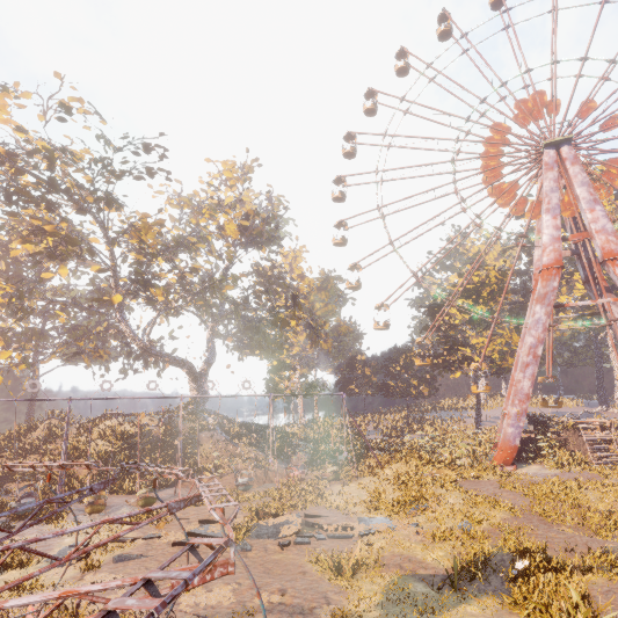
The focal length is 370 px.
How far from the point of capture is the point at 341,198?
1711 inches

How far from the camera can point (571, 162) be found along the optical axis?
31.9 m

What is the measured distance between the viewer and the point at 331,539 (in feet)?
46.7

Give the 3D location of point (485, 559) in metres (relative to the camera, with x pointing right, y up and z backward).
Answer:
(5.56, -7.90, -11.04)

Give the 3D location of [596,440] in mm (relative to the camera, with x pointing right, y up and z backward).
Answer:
(21237, -9731, -26152)

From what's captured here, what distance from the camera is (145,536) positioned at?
1538 cm

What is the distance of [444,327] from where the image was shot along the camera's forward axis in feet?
141

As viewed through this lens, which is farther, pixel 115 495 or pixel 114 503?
pixel 115 495

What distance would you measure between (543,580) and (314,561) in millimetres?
6754

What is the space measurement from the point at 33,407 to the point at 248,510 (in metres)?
47.2

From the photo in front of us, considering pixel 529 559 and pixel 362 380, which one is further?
pixel 362 380

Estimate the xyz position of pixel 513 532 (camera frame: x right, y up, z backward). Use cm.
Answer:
(762, -838, -1311)

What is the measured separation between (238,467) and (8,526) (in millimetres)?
13920

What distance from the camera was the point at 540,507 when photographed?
655 inches

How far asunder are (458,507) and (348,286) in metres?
26.5

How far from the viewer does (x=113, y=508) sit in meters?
21.2

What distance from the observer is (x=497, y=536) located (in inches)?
517

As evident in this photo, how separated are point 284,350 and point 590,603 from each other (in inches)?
2066

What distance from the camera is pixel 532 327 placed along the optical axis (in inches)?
1135

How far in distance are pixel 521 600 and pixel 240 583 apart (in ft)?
23.9

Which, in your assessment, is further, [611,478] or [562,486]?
[611,478]

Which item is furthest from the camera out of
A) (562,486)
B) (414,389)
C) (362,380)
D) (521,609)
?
(362,380)

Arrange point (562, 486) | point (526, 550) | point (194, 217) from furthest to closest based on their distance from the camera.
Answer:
1. point (194, 217)
2. point (562, 486)
3. point (526, 550)
